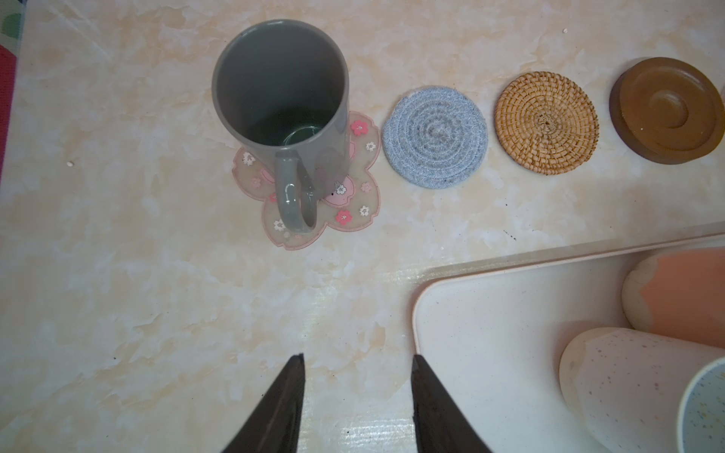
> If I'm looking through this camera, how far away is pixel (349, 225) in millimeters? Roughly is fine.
Roughly 252 mm
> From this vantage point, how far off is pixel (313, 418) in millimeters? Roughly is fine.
Roughly 224 mm
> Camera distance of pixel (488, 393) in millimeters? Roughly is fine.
Roughly 225 mm
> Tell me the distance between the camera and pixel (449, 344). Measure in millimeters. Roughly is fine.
Roughly 232 mm
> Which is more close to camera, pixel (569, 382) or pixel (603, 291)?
Pixel (569, 382)
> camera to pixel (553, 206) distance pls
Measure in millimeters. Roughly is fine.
Roughly 257 mm
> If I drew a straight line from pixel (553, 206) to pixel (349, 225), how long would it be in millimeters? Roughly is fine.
Roughly 207 mm
